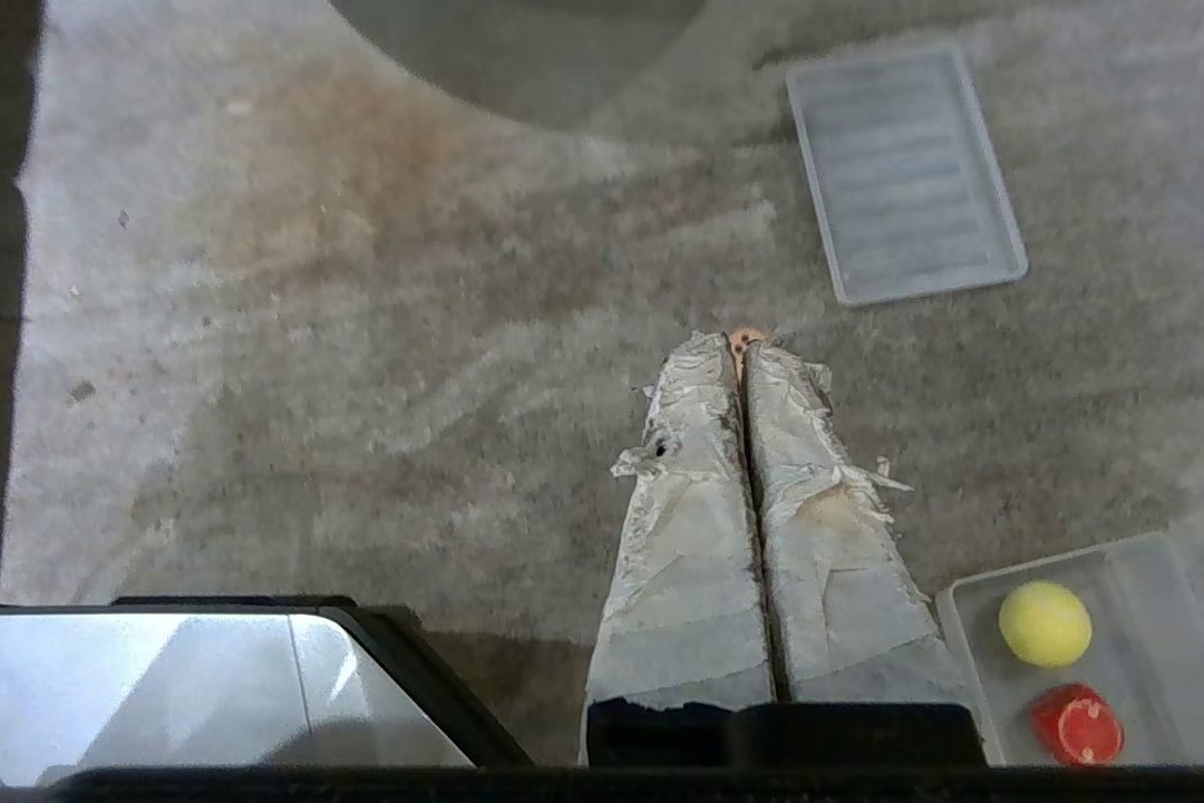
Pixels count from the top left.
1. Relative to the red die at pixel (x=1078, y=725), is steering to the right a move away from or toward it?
toward
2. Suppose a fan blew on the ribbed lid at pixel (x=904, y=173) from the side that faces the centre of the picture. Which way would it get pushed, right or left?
right
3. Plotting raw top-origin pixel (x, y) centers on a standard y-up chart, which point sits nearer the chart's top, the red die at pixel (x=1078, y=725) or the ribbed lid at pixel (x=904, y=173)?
the red die
